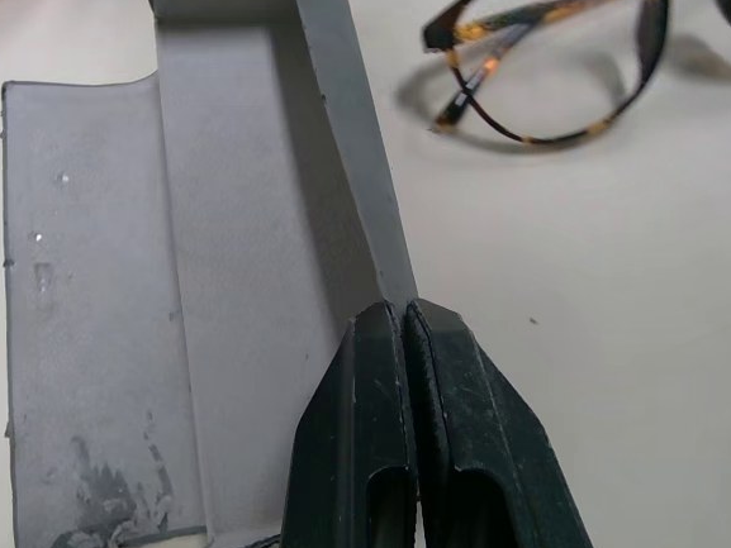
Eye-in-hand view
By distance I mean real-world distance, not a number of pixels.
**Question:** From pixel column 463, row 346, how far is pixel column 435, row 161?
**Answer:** approx. 8.7 cm

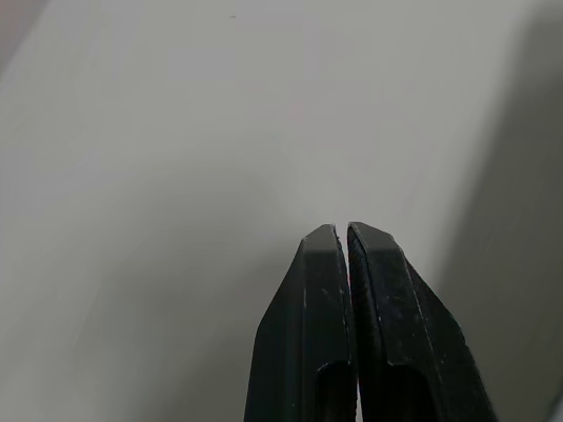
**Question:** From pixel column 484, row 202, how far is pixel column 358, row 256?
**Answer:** approx. 7.3 cm

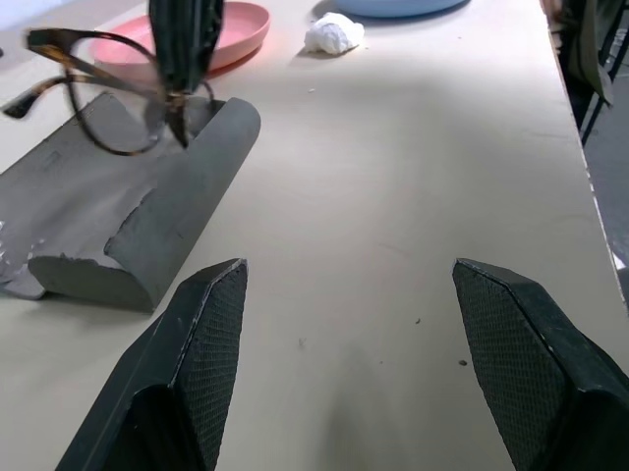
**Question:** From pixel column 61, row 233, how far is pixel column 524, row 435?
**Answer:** approx. 24.2 cm

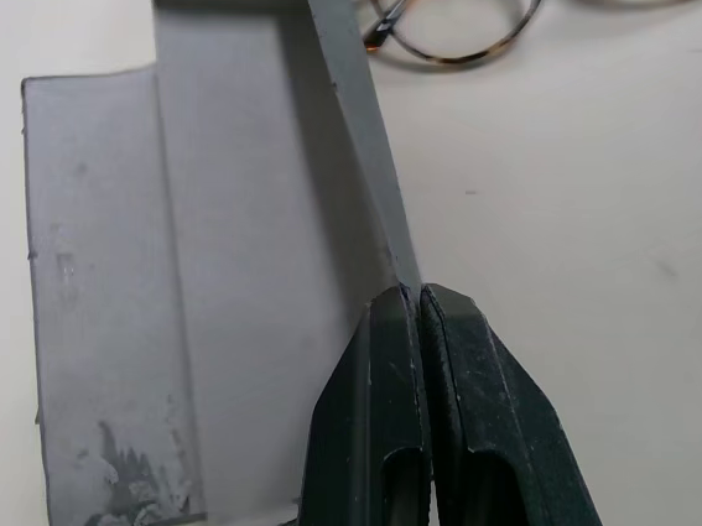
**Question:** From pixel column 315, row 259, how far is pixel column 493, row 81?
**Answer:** approx. 8.4 cm

